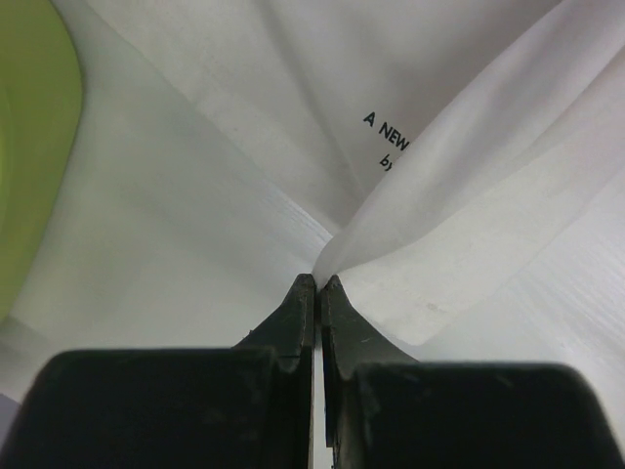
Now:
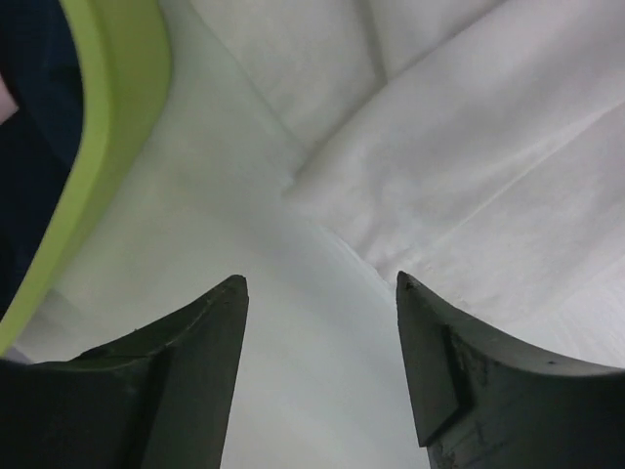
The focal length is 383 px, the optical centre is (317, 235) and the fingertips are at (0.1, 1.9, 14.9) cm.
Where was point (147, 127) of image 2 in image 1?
[64, 138]
